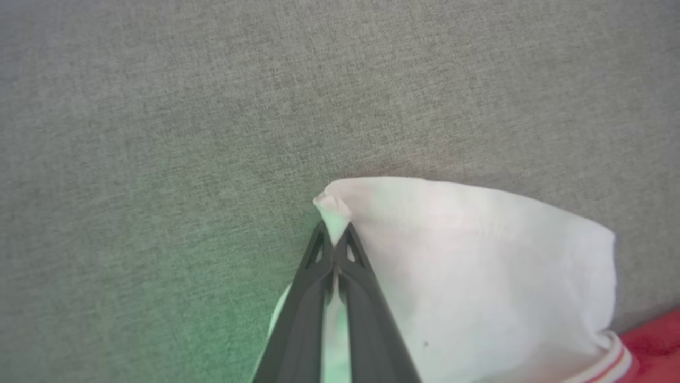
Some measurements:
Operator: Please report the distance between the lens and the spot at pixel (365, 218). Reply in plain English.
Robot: The spot at pixel (365, 218) sits 10 centimetres from the camera.
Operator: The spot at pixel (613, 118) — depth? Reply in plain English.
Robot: Measured from the camera, the spot at pixel (613, 118) is 12 centimetres away.
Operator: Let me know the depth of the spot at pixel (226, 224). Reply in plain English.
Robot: Looking through the camera, the spot at pixel (226, 224) is about 10 centimetres away.
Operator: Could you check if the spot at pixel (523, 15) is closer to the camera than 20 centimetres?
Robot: yes
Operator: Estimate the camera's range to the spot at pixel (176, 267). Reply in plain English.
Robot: In camera coordinates, the spot at pixel (176, 267) has a depth of 10 centimetres.
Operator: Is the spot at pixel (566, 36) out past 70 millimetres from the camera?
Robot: yes
